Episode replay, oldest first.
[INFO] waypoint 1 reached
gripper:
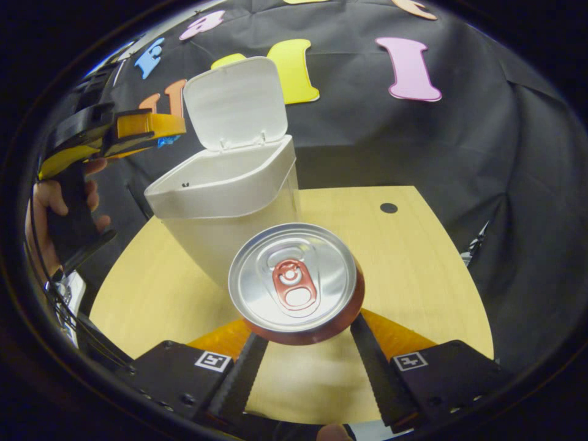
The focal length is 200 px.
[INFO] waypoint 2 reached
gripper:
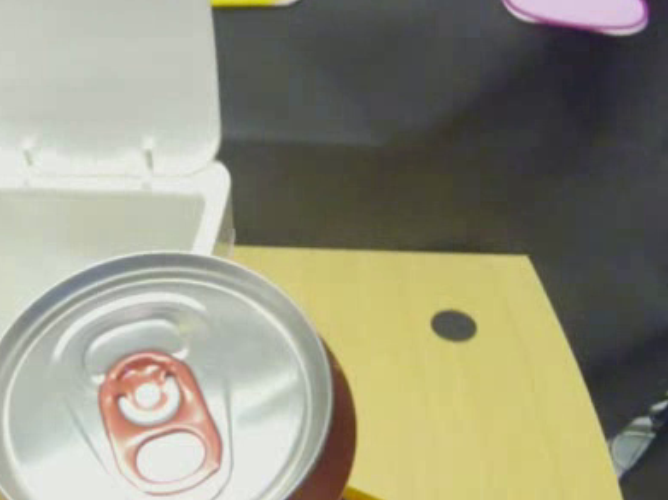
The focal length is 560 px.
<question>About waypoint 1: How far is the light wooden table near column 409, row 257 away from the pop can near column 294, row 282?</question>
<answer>about 39.8 cm</answer>
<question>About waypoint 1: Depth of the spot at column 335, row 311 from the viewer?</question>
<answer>about 7.7 cm</answer>
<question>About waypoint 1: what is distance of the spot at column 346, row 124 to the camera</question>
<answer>about 50.6 cm</answer>
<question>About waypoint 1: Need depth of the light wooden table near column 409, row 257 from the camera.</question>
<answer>about 38.3 cm</answer>
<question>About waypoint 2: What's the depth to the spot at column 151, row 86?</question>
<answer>about 29.5 cm</answer>
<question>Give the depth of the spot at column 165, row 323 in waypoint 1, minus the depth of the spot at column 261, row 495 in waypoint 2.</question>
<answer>24.5 cm</answer>
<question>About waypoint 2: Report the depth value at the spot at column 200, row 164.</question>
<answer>about 33.4 cm</answer>
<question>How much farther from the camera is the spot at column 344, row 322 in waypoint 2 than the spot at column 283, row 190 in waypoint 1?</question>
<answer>35.7 cm</answer>
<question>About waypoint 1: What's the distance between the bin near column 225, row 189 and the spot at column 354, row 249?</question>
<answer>about 34.6 cm</answer>
